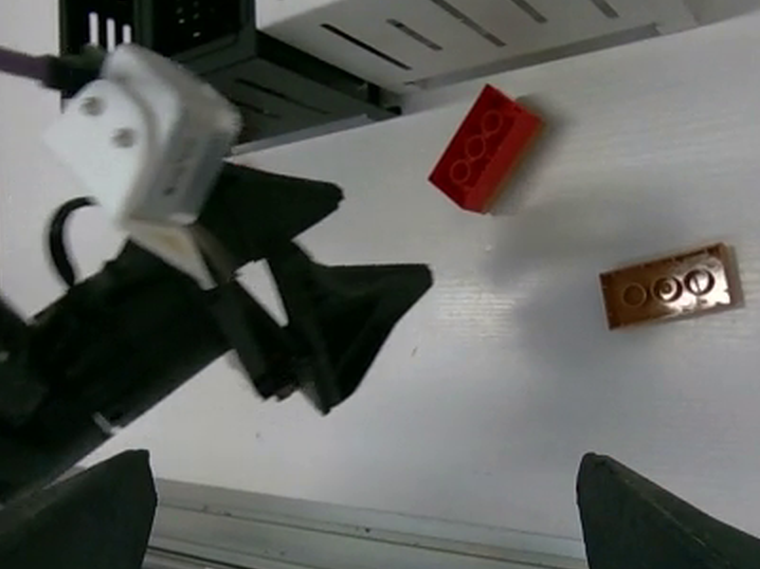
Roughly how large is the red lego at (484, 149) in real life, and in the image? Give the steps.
Physical size ≈ 6.3 cm
Edges: (453, 200), (515, 102)
Size in pixels = sqrt((515 - 453)^2 + (200 - 102)^2) = 116 px
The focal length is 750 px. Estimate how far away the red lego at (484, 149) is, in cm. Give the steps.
Distance from the camera = focal length * physical size / size in pixels = 750 * 6.3 / 116 = 40.7 cm
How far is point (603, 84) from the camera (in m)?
0.41
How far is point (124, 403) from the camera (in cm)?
29.7
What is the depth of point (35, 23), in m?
0.75
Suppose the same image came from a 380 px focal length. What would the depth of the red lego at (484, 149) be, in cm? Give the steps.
Distance from the camera = focal length * physical size / size in pixels = 380 * 6.3 / 116 = 20.6 cm
